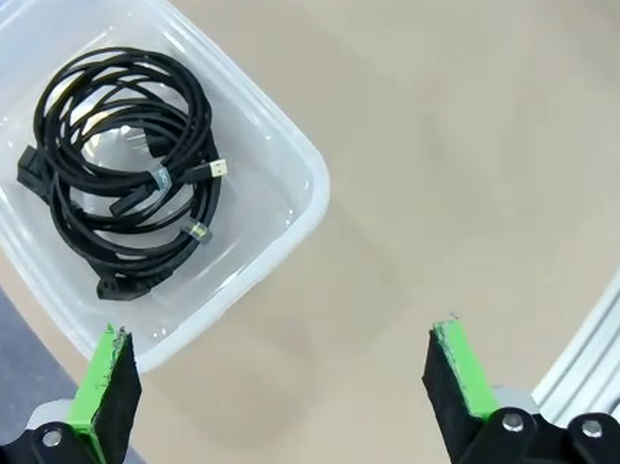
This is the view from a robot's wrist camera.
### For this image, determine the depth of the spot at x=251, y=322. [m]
roughly 0.43m

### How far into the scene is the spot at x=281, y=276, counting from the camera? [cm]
roughly 44cm

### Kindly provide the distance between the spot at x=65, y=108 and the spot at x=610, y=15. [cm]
roughly 59cm

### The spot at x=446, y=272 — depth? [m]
roughly 0.44m

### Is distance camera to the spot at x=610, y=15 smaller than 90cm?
yes

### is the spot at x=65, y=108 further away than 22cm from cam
yes

